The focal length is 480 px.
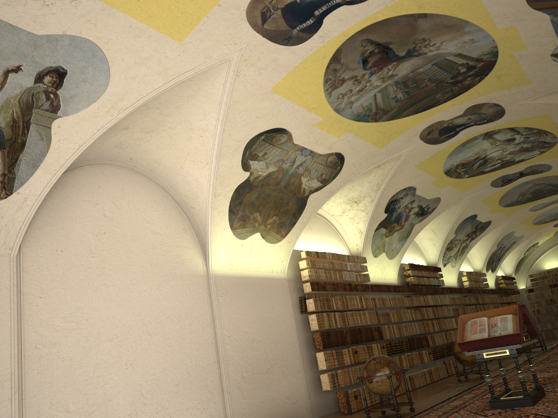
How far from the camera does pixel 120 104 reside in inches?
345

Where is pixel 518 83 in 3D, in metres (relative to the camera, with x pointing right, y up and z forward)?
(5.98, 3.39, 12.06)

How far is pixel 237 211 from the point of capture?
12.5 m

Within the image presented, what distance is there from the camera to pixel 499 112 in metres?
14.0

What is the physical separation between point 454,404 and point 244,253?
6.38 m

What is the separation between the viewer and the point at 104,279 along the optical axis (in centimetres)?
979

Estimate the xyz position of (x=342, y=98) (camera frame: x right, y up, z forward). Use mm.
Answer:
(1513, 2860, 11515)

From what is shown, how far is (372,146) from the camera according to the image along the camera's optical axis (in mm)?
14101

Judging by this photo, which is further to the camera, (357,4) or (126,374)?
(126,374)

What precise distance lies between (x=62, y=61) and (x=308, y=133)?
6.16m

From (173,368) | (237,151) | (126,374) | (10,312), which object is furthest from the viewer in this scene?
(237,151)

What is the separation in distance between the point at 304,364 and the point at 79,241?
24.5 ft

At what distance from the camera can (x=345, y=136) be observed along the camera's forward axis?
1307 cm

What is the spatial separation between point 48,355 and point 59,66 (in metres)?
4.91

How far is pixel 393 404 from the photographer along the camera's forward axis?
11.7m

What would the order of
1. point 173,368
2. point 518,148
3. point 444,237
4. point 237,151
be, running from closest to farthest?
point 173,368 → point 237,151 → point 518,148 → point 444,237

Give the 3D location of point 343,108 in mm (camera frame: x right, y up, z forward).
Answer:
(1576, 2712, 11890)

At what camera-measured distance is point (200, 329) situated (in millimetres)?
11365

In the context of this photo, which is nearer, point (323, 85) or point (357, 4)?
point (357, 4)

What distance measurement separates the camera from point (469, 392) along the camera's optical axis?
1314cm

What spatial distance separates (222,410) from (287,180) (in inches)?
237

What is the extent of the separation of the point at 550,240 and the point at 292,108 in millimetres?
33150

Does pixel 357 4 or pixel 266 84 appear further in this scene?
pixel 266 84
